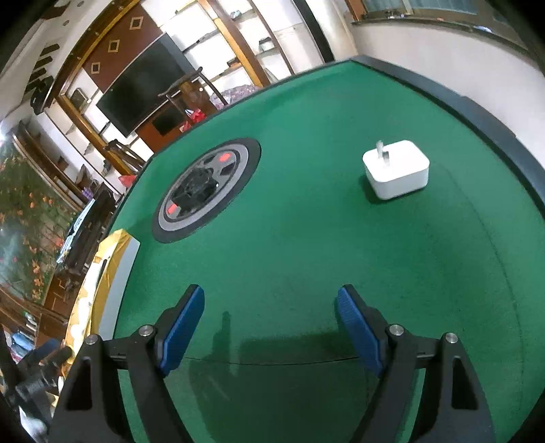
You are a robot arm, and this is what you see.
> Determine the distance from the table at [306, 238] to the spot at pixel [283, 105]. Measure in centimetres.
approx. 34.4 cm
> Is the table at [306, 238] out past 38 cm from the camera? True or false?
false
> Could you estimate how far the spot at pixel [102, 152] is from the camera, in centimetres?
approx. 211.8 cm
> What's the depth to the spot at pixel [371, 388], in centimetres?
approx. 8.6 cm
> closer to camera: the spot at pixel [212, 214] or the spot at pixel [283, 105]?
the spot at pixel [212, 214]
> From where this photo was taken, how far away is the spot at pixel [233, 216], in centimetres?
approx. 23.5 cm
